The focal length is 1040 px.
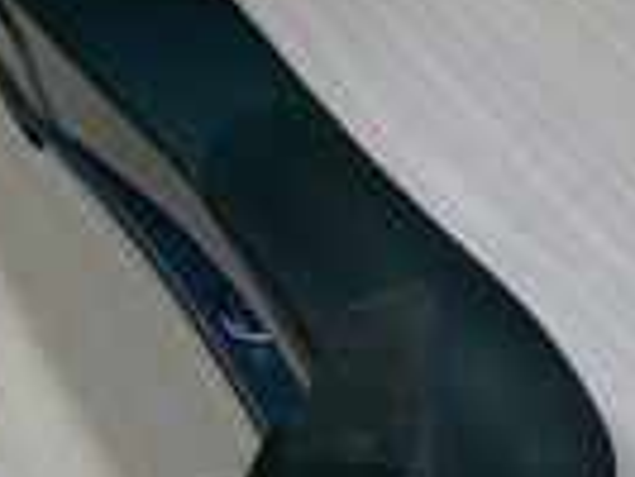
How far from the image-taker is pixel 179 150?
0.20 meters

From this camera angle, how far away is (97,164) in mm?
273

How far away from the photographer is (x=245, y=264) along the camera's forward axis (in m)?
0.18

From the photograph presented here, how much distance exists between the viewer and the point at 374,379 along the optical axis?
0.281 feet

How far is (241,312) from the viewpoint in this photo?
0.25 m

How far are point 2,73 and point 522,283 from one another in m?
0.15

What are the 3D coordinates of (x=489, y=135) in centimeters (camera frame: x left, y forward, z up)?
(-5.0, 29.4, 2.9)

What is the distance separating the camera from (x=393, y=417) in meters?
0.08

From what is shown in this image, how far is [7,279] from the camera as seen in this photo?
282 millimetres

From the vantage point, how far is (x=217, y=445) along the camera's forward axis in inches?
9.96

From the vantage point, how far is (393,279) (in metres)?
0.18

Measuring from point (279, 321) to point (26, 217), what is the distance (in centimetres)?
13.2

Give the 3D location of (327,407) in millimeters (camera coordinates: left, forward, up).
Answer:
(-1, 81, -13)

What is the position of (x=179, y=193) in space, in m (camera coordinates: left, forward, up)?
(0.025, 0.200, 0.008)

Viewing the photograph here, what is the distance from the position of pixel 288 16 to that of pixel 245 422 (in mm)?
130
